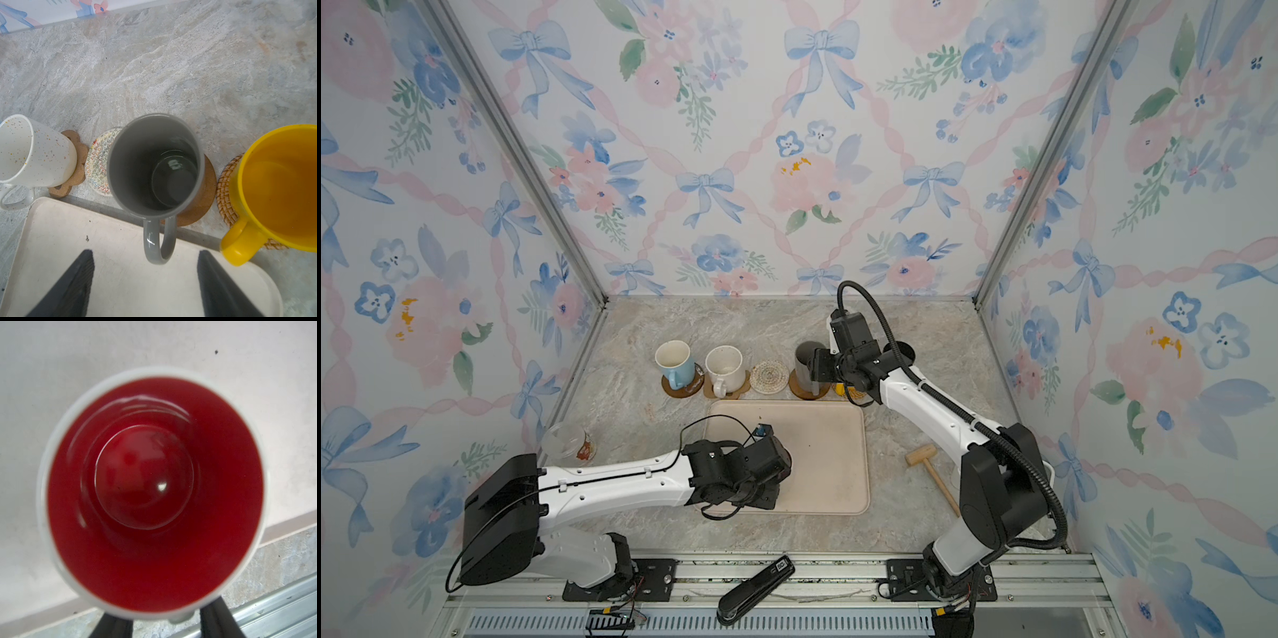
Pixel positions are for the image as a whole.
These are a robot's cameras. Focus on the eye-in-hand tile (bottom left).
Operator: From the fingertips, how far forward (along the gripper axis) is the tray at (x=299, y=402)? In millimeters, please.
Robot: 112 millimeters
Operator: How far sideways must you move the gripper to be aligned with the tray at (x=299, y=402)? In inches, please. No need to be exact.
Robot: right by 5 inches
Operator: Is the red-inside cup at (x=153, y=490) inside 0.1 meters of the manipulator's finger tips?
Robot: yes
